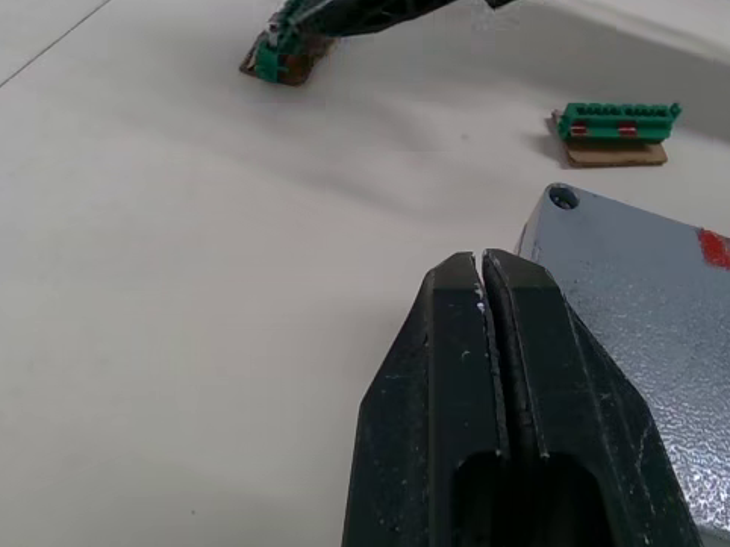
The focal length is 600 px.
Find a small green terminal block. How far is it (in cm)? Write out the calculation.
Position in the image: (585, 121)
Opposite edges: (558, 123), (673, 123)
Span in the image = 673 - 558 = 115 px
Actual span ~ 4.7 cm
Distance = focal length * actual span / span in the image = 600 * 4.7 / 115 = 24.5 cm
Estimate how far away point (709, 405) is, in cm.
12.0
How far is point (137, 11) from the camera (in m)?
0.26
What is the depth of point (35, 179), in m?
0.20
